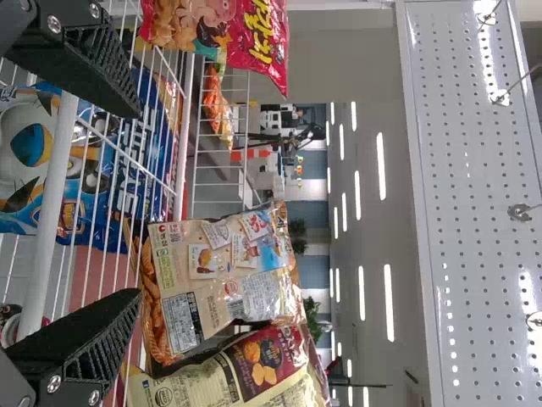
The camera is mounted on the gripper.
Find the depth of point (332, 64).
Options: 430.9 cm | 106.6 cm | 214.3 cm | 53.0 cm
214.3 cm
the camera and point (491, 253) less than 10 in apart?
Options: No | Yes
No
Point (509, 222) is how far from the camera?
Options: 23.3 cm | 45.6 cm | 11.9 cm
45.6 cm
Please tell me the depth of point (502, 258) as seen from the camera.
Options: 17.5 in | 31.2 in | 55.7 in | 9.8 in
17.5 in
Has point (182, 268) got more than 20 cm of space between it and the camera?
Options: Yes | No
Yes
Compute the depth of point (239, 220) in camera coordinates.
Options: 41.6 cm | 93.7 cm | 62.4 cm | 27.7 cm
41.6 cm
